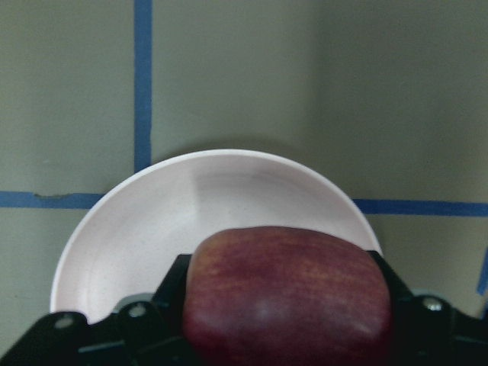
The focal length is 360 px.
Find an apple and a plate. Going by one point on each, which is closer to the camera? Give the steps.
Apple: at (284, 296), depth ≈ 10.8 cm
Plate: at (155, 217), depth ≈ 21.5 cm
Compare the depths: 10.8 < 21.5
Answer: apple
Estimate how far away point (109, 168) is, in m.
0.214
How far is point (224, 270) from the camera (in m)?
0.116
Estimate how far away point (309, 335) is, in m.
0.105
